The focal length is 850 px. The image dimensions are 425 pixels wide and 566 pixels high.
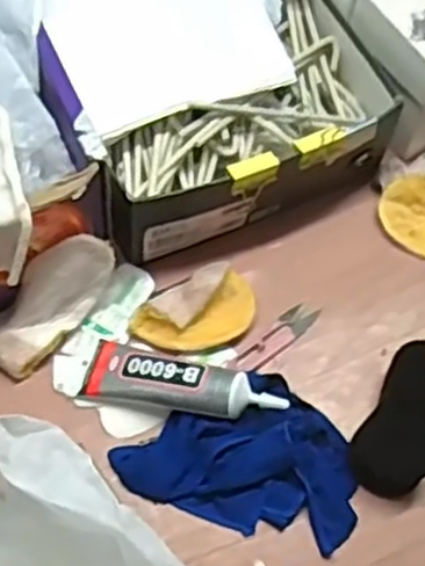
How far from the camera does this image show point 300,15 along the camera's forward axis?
827mm

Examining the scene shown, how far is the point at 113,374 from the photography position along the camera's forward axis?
0.686 metres

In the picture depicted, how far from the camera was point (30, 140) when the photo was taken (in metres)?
0.651

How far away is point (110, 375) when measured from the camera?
2.252ft

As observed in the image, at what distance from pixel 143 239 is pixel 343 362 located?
0.200 m

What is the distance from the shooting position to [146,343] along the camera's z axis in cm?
72.2

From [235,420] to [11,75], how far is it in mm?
316

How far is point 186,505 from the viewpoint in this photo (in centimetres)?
65.2

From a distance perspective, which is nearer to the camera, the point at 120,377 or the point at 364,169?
the point at 120,377

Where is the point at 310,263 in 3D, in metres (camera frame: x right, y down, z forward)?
(0.087, -0.015, 0.780)

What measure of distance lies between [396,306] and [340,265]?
63 millimetres

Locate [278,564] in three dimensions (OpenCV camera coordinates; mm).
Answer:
(51, 218, 639)

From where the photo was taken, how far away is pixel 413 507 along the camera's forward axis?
663 millimetres

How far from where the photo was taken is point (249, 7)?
0.810 metres

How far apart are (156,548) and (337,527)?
21.5 cm

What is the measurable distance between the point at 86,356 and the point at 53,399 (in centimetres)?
4.7

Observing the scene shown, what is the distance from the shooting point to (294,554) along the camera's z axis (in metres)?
0.642

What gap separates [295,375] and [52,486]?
0.300 metres

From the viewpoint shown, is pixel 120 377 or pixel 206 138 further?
pixel 206 138

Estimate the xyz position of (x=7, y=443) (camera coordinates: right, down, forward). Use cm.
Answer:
(-11.9, 9.3, 48.1)
